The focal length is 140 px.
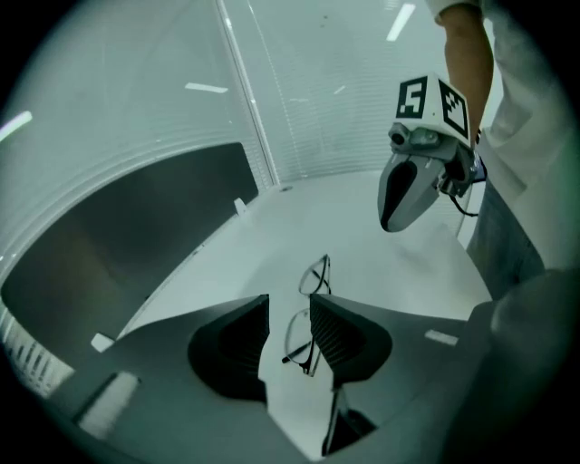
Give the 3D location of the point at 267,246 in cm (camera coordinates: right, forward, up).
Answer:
(-5.1, 29.8, -3.6)

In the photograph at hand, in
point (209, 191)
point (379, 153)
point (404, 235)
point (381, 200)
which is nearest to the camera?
point (381, 200)

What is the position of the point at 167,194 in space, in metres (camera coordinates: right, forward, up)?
(-0.298, 0.258, 0.086)

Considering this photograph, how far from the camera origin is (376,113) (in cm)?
45.1

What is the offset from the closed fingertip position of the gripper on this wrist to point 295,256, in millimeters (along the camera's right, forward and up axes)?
(2, 140, 3)

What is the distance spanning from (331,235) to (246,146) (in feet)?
1.931

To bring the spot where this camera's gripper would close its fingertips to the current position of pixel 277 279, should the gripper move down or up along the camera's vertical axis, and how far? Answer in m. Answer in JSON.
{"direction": "down", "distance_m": 0.028}

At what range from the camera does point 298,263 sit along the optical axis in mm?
236

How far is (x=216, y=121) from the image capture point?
1.319 ft

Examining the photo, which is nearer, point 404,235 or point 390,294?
point 390,294

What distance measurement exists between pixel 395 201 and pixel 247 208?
0.500m

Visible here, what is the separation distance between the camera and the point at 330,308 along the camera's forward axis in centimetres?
7.1

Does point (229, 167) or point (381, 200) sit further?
point (229, 167)

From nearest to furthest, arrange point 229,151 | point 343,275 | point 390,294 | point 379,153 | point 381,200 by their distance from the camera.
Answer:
point 390,294, point 381,200, point 343,275, point 229,151, point 379,153

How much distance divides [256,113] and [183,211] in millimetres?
670

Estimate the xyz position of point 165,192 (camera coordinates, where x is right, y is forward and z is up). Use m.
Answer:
(-0.300, 0.253, 0.090)

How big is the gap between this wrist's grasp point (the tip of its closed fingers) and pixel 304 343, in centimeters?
7.8

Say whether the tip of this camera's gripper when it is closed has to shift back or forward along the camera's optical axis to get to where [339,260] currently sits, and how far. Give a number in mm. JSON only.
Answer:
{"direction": "forward", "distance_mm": 107}

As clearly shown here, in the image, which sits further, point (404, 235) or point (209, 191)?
point (209, 191)

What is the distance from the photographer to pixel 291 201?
488 millimetres

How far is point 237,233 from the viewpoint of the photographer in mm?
381

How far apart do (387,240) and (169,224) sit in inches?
18.65

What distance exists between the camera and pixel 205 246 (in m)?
0.357

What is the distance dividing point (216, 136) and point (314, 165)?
488mm

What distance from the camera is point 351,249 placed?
0.230m

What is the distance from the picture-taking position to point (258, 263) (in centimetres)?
25.9

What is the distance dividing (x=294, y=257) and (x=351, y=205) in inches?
9.13
